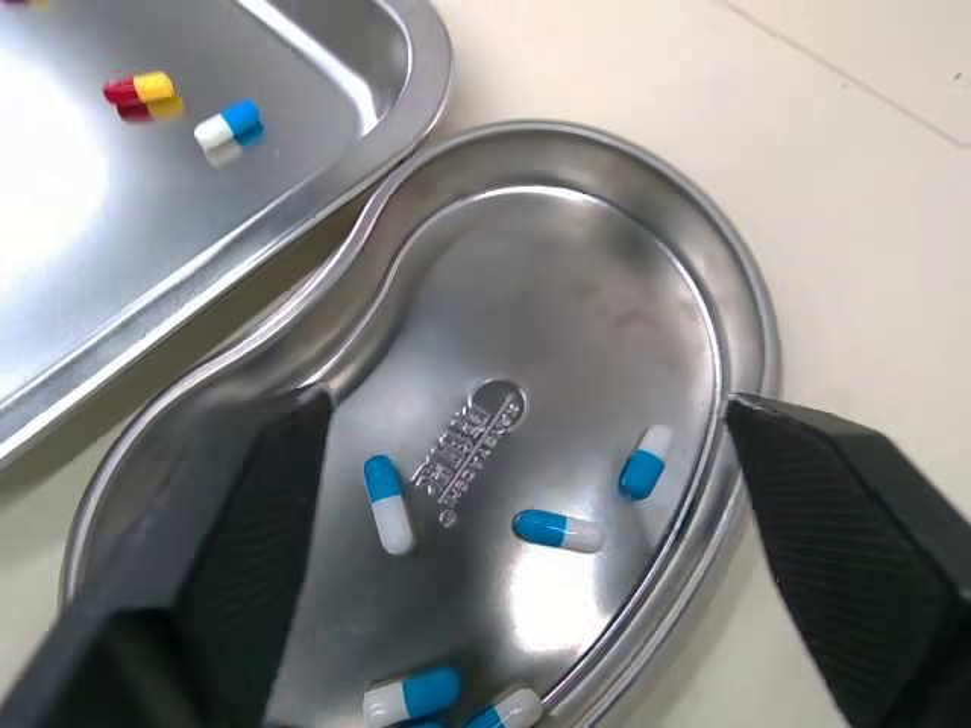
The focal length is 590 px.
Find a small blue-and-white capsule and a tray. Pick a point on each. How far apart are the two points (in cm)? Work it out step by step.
Small blue-and-white capsule: at (383, 481), depth ≈ 14.0 cm
Tray: at (534, 258), depth ≈ 16.9 cm
Difference in the image plane ≈ 7.0 cm
Depth difference = 16.9 - 14.0 = 2.9 cm
Distance = √(difference in the image plane² + depth difference²) = √(7.0² + 2.9²) = 7.6 cm
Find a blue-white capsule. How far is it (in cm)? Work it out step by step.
Pixel: (537, 527)
Edge pixels: (513, 521), (602, 539)
Size in pixels = √((602 - 513)² + (539 - 521)²) = 91 px
Actual size ≈ 2.2 cm
Depth = focal length × actual size / size in pixels = 590 × 2.2 / 91 = 14.3 cm
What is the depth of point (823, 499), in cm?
7.4
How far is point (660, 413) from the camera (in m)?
0.152
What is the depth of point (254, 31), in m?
0.203
